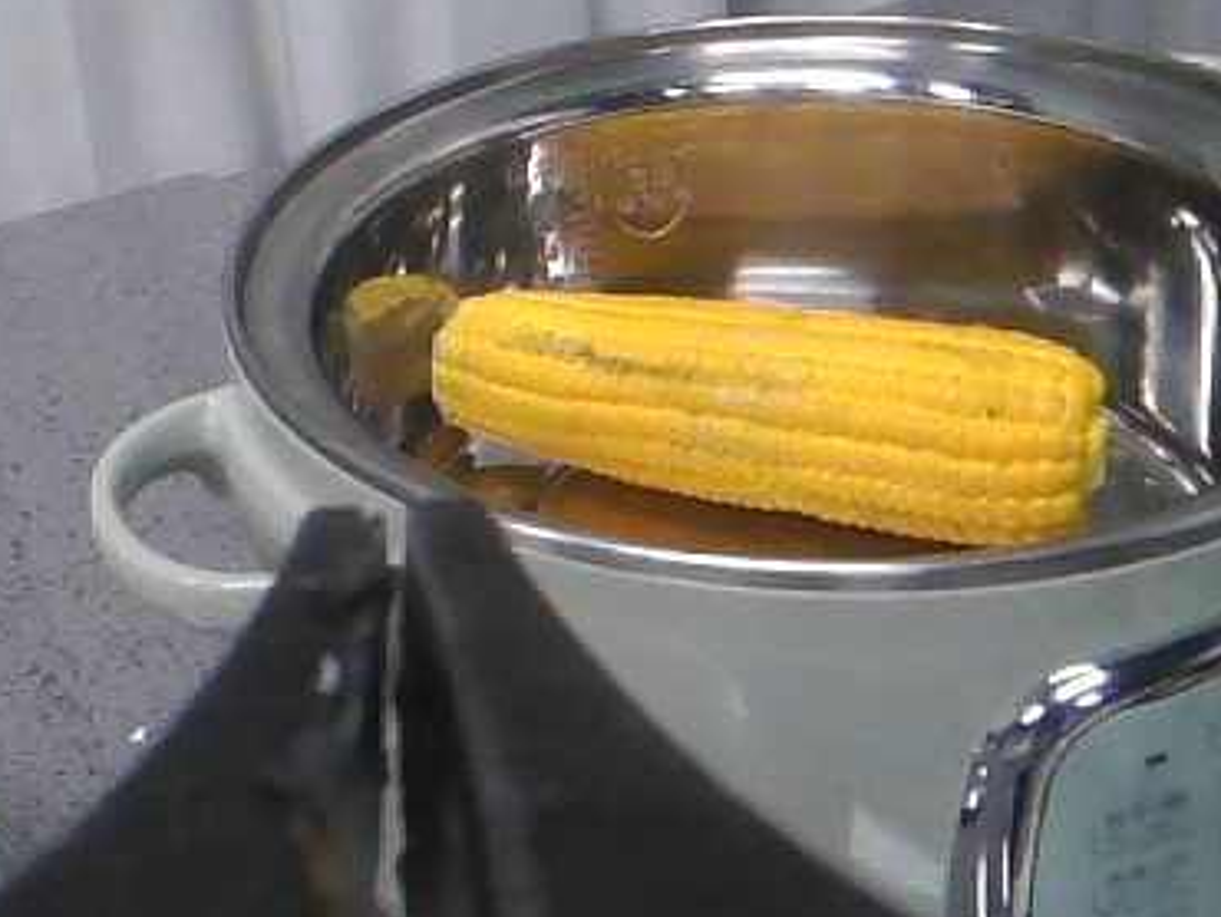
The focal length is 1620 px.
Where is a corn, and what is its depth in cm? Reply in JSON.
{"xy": [882, 423], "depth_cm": 35.6}
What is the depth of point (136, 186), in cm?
73.4
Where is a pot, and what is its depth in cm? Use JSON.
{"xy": [1123, 753], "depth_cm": 24.6}
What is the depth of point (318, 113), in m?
0.751
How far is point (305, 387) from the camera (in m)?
0.314
